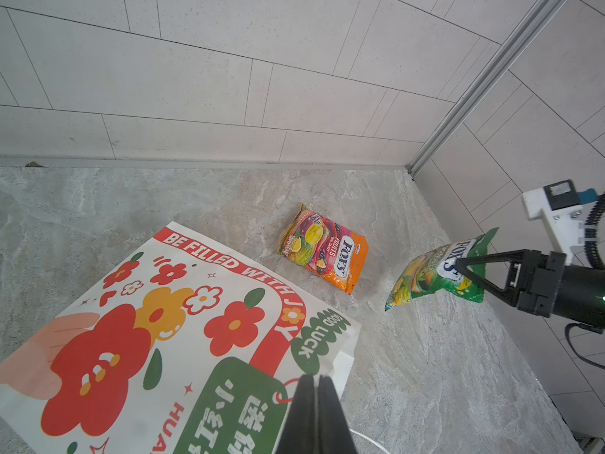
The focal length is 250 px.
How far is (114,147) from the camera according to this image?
19.11 inches

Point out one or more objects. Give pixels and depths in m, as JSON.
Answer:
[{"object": "paper bag", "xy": [157, 334], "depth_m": 0.201}]

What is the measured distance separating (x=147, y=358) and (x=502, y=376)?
24.66 inches

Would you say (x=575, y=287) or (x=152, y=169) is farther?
(x=152, y=169)

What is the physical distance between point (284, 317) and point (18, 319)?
0.352 m

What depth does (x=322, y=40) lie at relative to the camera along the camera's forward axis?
0.447 metres

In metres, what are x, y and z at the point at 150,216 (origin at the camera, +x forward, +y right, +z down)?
(0.440, -0.256, -0.016)

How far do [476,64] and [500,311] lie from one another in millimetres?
559

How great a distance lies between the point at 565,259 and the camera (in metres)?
0.270

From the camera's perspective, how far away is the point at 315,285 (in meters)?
0.465

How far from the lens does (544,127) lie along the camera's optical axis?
0.527m

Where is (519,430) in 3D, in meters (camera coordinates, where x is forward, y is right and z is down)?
(0.430, 0.402, 0.349)

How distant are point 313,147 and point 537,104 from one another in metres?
0.491

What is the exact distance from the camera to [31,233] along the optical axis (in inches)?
14.64

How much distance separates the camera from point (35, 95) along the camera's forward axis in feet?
1.281

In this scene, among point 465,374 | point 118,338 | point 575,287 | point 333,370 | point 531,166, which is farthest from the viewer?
point 531,166

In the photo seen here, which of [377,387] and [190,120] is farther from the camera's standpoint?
[190,120]

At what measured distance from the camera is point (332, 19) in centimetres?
42.8
